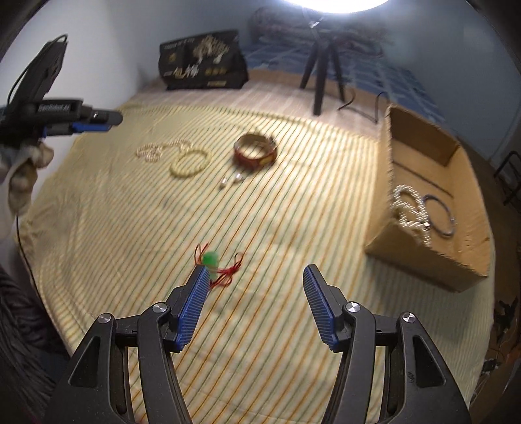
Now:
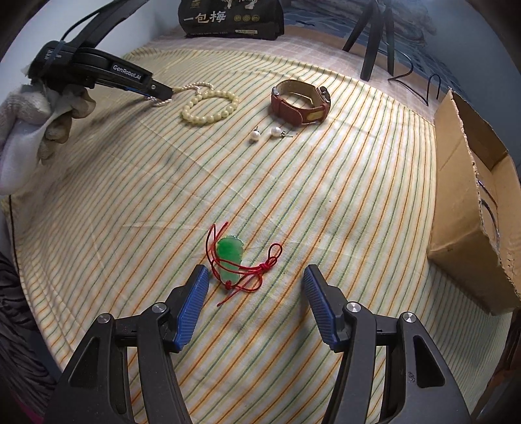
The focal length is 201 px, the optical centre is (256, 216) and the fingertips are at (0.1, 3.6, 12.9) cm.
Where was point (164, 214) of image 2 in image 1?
[166, 241]
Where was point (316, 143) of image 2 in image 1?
[267, 182]
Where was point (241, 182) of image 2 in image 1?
[215, 215]
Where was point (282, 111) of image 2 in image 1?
[241, 161]
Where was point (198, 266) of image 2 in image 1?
[197, 268]
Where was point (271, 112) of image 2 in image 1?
[234, 162]
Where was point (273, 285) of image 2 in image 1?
[240, 280]
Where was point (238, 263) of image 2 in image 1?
[216, 267]
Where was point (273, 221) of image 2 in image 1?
[237, 239]
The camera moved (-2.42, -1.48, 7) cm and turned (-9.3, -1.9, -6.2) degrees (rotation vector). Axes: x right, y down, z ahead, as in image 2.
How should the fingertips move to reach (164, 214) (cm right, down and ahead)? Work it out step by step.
In image 1: (166, 241)
Lens distortion: too large to triangulate
Depth ~ 13.9 cm
Right of the camera ~ -6.9 cm
Down from the camera ~ -0.2 cm
Offset = (right, down, depth) - fingertips = (-6.9, -0.2, 13.9) - (0.1, 3.6, 12.9) = (-7.0, -3.8, 1.0) cm
Between the fingers? no
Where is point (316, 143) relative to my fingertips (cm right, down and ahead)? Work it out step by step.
In image 1: (267, 182)
Lens distortion: too large to triangulate
Depth ~ 16.0 cm
Right of the camera ~ 5.2 cm
Down from the camera ~ -6.3 cm
Offset = (right, down, depth) - fingertips = (5.2, -6.3, 16.0) - (0.1, 3.6, 12.9) = (5.1, -9.9, 3.1) cm
Between the fingers? no
